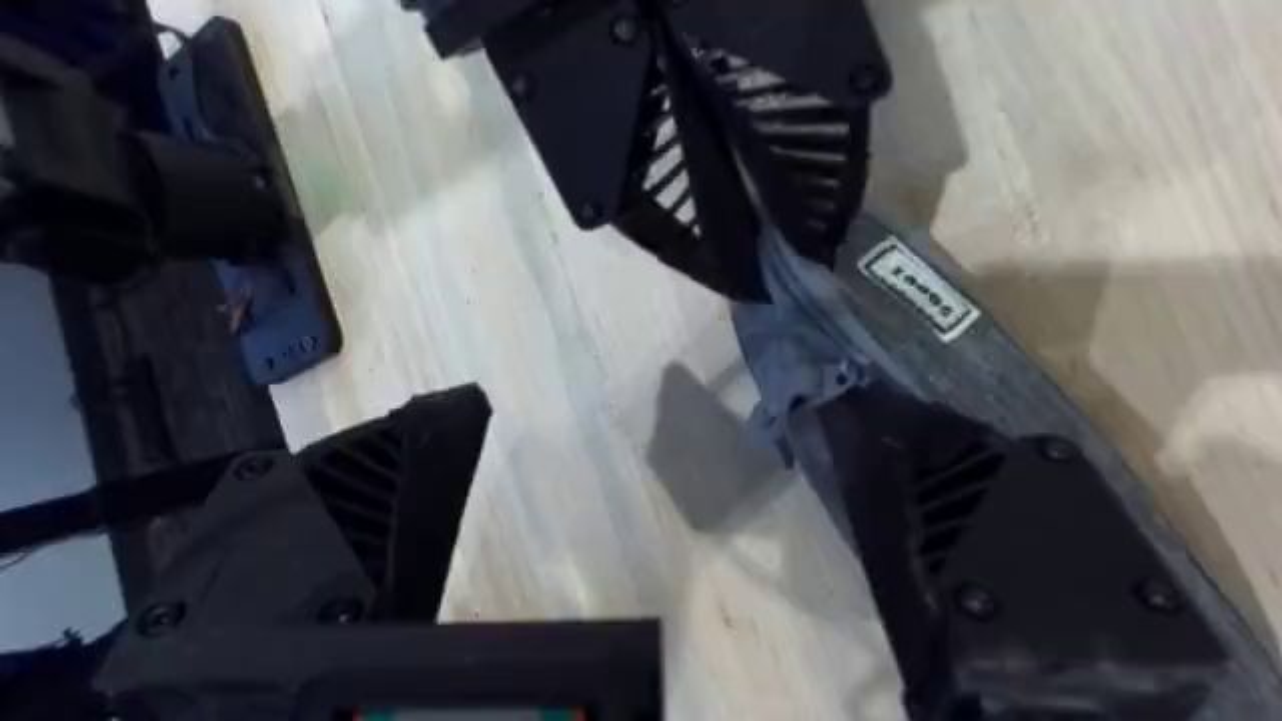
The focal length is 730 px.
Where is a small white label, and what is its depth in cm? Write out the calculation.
Pixel: (892, 263)
Edges: (873, 249), (967, 330)
Apparent span = √((967 - 873)² + (330 - 249)²) = 124 px
True span ≈ 3.7 cm
Distance from the camera = focal length × true span / apparent span = 730 × 3.7 / 124 = 21.8 cm
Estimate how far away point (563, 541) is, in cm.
34.9
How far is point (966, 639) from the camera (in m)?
0.108
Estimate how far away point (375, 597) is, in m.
0.121
